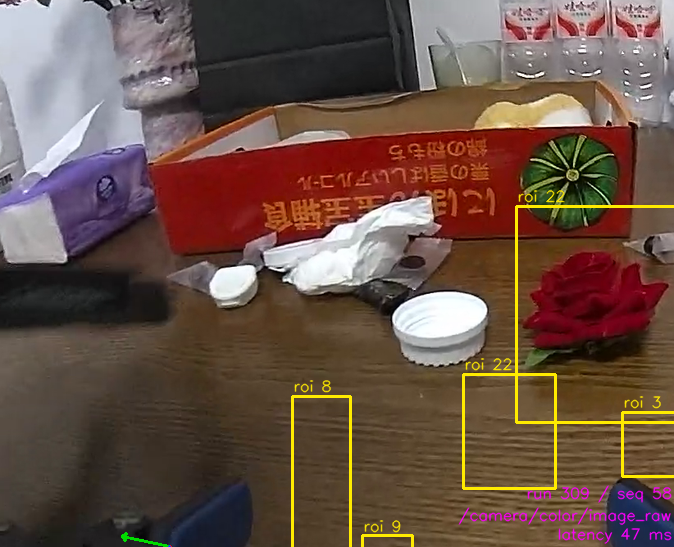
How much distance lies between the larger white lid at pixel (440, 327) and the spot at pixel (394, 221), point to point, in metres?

0.084

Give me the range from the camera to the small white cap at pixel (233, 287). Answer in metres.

0.346

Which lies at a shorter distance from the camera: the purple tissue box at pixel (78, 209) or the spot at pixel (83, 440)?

spot at pixel (83, 440)

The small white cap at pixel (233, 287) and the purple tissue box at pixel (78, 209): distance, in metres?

0.241

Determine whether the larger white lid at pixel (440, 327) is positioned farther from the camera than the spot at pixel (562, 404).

yes

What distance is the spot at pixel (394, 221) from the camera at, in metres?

0.317

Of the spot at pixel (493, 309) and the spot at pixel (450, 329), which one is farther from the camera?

spot at pixel (493, 309)

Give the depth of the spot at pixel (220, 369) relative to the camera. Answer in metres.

0.285

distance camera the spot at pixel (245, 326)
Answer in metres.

0.324

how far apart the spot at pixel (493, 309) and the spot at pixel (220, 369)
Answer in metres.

0.135

